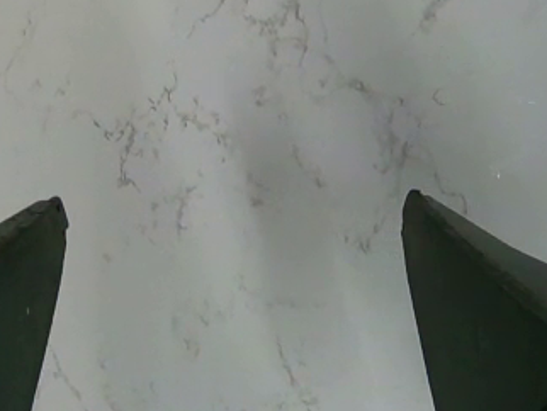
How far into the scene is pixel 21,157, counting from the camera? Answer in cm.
~27.0cm
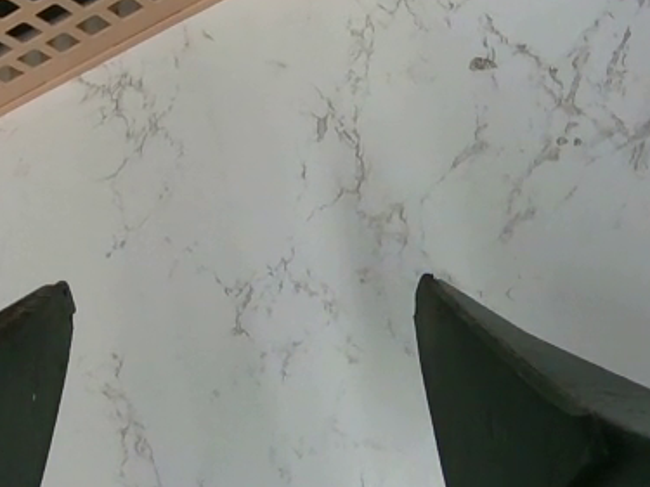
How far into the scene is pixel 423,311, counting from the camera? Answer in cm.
~14.7cm
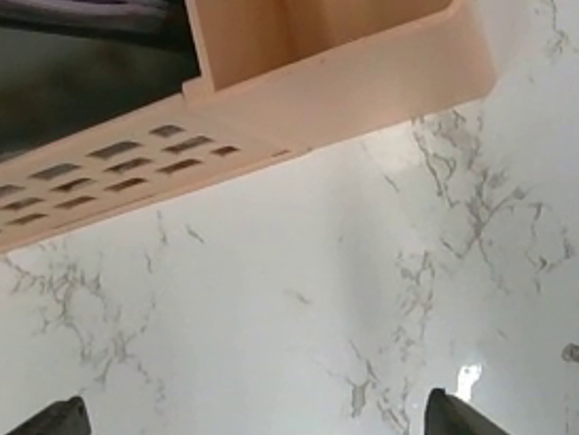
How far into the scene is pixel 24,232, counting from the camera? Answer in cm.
~31.0cm
